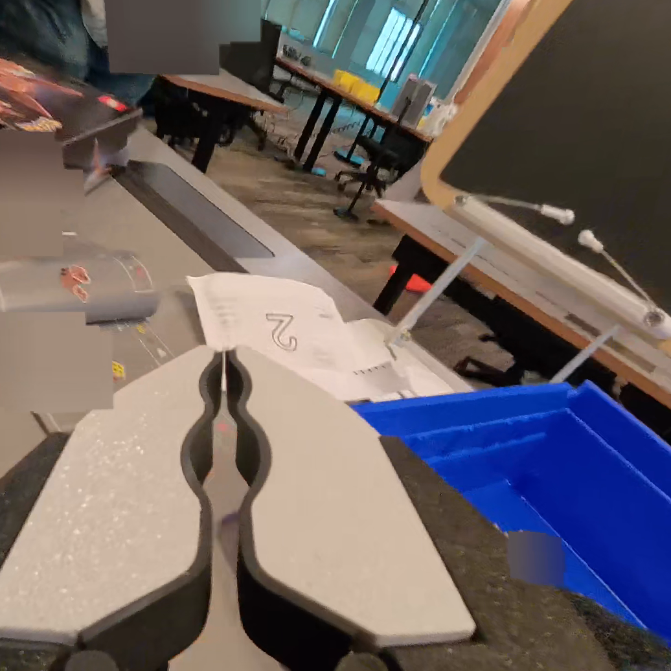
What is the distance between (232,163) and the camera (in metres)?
4.26

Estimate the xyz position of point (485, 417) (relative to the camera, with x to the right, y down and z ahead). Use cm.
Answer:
(9.0, 5.5, 35.8)

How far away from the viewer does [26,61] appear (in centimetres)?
59.0

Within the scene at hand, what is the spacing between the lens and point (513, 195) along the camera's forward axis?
0.54 metres

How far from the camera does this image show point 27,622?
54 mm

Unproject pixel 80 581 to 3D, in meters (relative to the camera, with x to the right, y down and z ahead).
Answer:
(-0.034, 0.032, 0.060)

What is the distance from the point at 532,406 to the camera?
1.301ft

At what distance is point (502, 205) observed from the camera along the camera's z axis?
53.9cm

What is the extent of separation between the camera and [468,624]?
0.07 meters

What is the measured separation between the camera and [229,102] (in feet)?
9.19

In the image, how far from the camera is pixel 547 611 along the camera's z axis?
0.07 meters

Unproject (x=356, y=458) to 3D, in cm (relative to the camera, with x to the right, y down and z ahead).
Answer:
(0.3, 2.2, 9.2)
